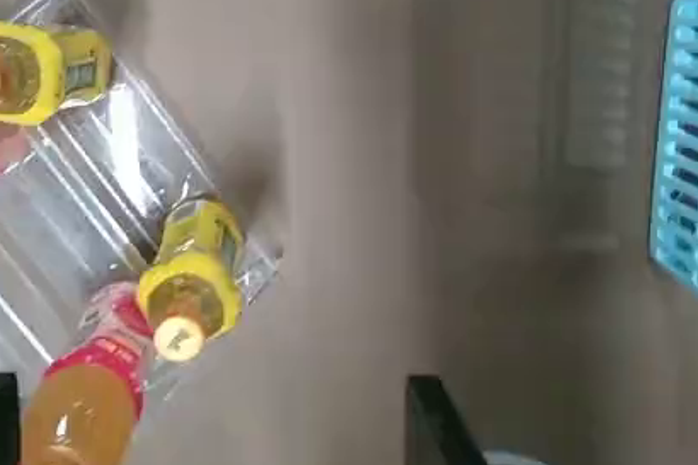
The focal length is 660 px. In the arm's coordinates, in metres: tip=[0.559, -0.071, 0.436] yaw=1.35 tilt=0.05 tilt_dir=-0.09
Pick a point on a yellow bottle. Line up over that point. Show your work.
Yellow bottle: pixel (16, 72)
Where the gripper would land: (246, 140)
Gap right in the picture ≈ -0.127 m
Gap up in the picture ≈ 0.067 m
Picture right, in the arm's axes = (cos(yaw), sin(yaw)) = (cos(1.35), sin(1.35)) = (0.219, 0.976)
Picture up, in the arm's axes = (-sin(yaw), cos(yaw)) = (-0.976, 0.219)
Move = gap right × picture right + gap up × picture up = -0.127 × (0.219, 0.976) + 0.067 × (-0.976, 0.219) = (-0.093, -0.109) m
New position = tip + move = (0.559, -0.071) + (-0.093, -0.109) = (0.466, -0.180) m
Distance to move = √((-0.093)² + (-0.109)²) = 0.143 m
Lined up to begin with (within 0.02 m)? 0.143 ≥ 0.02, so no
